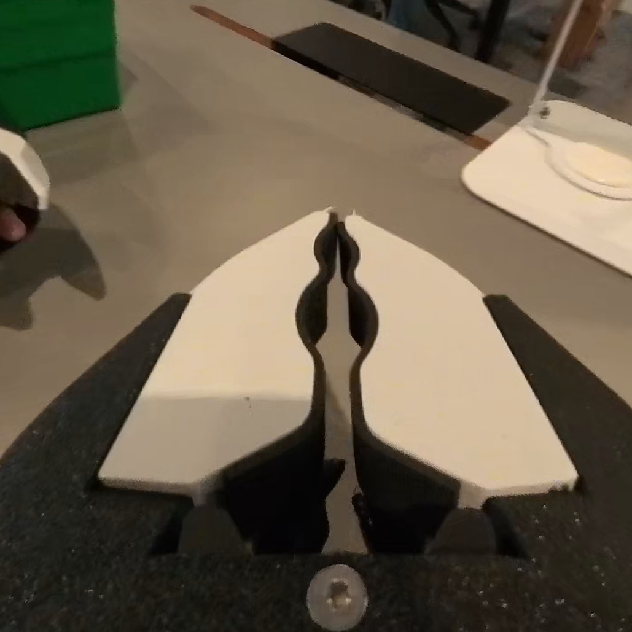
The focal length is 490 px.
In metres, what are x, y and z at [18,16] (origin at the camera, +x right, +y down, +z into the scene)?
(-0.192, -0.197, 0.307)

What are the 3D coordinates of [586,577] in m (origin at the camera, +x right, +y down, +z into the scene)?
(0.029, 0.027, 0.056)

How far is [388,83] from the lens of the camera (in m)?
0.480

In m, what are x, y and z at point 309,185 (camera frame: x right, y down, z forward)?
(-0.003, -0.102, 0.361)

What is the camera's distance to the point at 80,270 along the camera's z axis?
292mm

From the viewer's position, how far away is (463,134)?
1.416ft

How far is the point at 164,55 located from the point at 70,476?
50.9 centimetres

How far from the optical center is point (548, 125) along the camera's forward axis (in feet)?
1.445

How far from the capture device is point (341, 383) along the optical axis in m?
0.259

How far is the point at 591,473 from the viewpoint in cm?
6.5

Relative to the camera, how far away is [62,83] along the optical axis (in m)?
0.358

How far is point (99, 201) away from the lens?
1.086 ft

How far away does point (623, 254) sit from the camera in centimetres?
33.7
